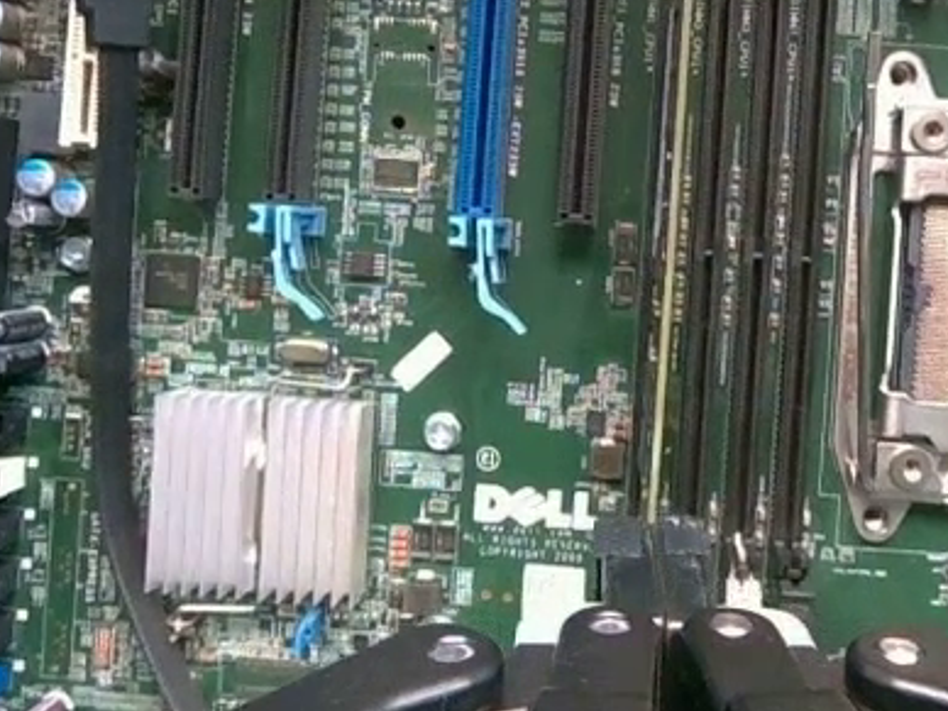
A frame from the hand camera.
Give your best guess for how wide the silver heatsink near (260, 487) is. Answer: 45mm
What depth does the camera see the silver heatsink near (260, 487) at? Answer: 200mm
